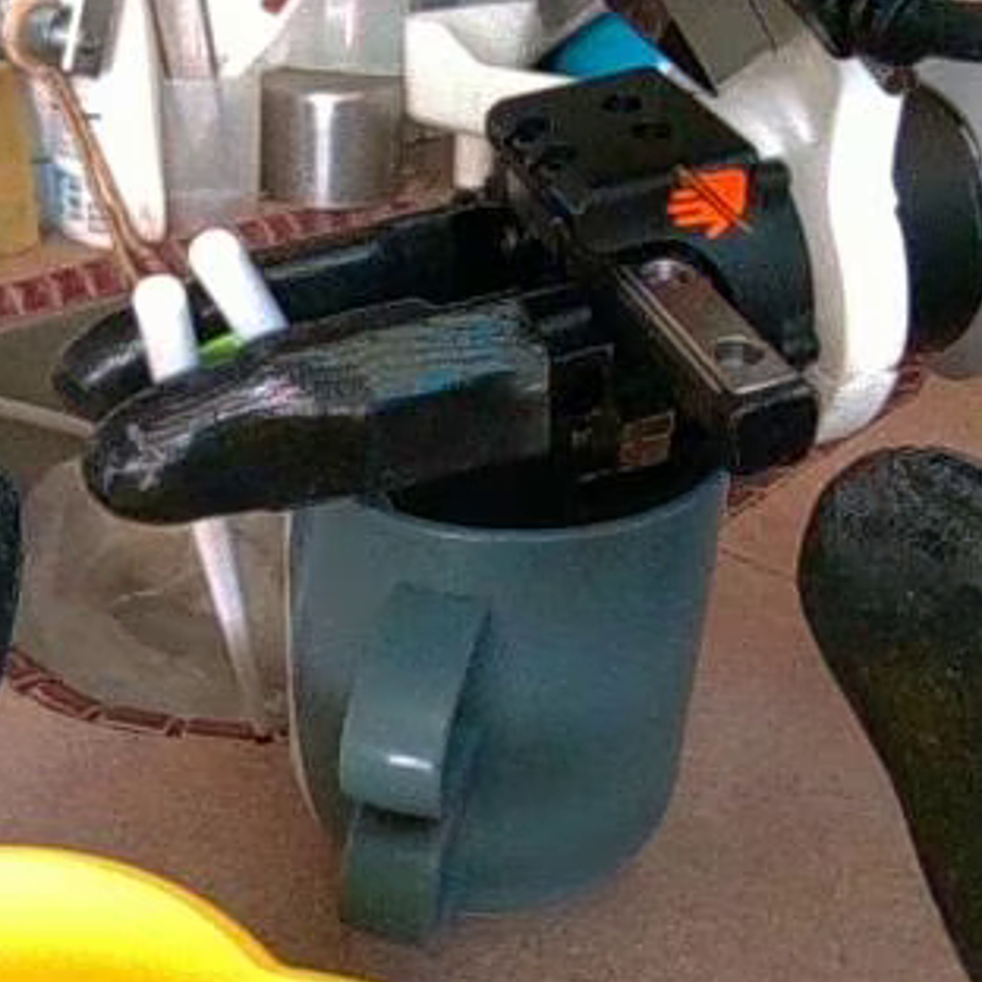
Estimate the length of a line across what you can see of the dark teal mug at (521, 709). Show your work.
Real span: about 7.4 cm
Edge pixels: (292, 727), (688, 696)
Span in pixels = sqrt((688 - 292)^2 + (727 - 696)^2) = 397 px
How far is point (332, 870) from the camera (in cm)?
25.2
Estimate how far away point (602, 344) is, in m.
0.179
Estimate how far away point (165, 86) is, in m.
0.617
